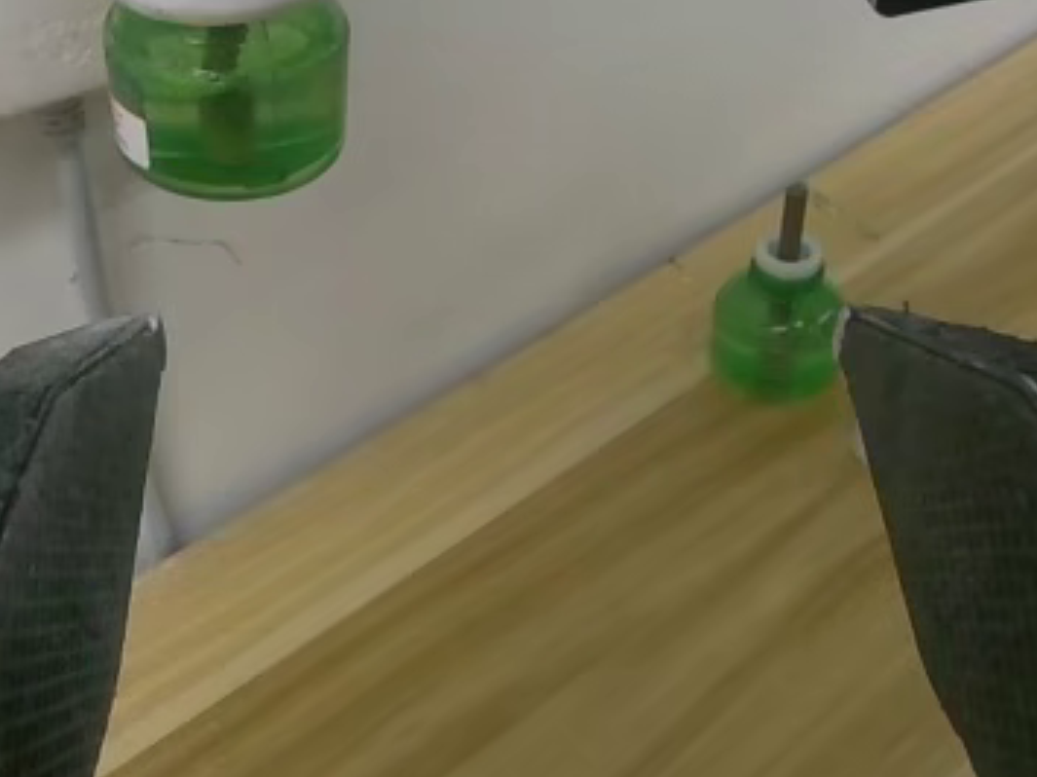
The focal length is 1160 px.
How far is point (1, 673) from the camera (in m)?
0.065
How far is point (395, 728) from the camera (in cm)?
31.8
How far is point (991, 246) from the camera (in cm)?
43.9
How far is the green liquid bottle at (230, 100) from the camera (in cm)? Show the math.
Physical size ≈ 3.7 cm
Edge pixels: (113, 103), (343, 99)
Apparent size = sqrt((343 - 113)^2 + (103 - 99)^2) = 230 px
Depth = focal length * physical size / apparent size = 1160 * 3.7 / 230 = 18.7 cm
